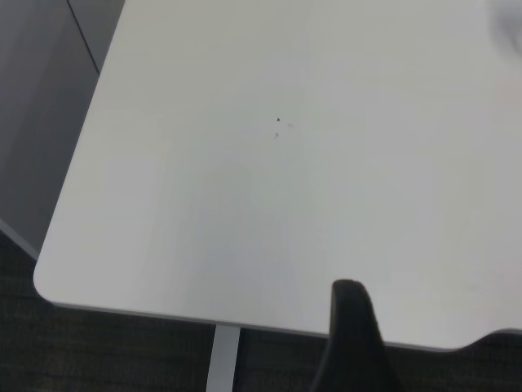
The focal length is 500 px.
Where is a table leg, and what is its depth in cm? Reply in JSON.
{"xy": [225, 355], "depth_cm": 122.6}
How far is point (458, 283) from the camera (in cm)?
47.5
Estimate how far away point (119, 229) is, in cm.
50.3
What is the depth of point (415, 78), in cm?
58.8
